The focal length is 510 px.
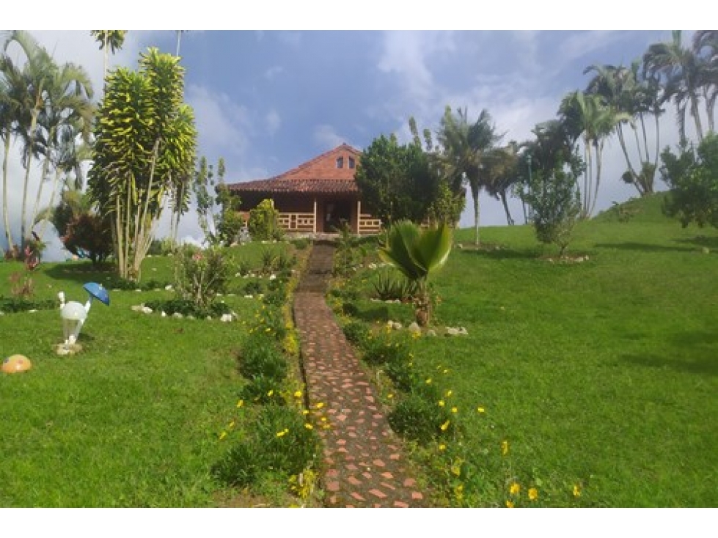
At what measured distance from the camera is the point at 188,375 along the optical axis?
7.00 metres

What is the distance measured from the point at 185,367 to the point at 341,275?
11.5m

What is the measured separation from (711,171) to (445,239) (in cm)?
1547

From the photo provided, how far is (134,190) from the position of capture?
16562 millimetres

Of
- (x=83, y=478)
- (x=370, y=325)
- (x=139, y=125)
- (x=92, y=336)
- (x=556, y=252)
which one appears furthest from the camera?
(x=556, y=252)

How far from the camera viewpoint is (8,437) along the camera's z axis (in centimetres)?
505

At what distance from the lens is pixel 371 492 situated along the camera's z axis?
15.0 feet

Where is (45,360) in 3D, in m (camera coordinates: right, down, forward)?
(-4.53, 1.32, 7.39)

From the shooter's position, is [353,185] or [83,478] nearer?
[83,478]

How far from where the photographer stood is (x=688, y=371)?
7961 mm

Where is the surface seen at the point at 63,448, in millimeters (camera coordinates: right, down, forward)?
(-2831, 1725, 4906)

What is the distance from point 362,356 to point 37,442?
16.6 feet

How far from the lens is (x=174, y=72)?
15.9m

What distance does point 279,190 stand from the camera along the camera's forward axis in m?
29.6

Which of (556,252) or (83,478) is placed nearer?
(83,478)

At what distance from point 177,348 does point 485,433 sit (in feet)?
16.9

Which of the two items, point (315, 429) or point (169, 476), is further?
point (315, 429)

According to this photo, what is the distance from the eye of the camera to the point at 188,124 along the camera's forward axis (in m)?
16.9

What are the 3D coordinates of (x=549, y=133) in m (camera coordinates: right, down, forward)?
(14.59, -10.41, 39.19)

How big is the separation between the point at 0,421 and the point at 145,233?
1285cm

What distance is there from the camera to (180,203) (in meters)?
18.5

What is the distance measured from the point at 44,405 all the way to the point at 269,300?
26.0 feet

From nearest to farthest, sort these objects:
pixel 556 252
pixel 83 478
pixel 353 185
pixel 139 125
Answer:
1. pixel 83 478
2. pixel 139 125
3. pixel 556 252
4. pixel 353 185
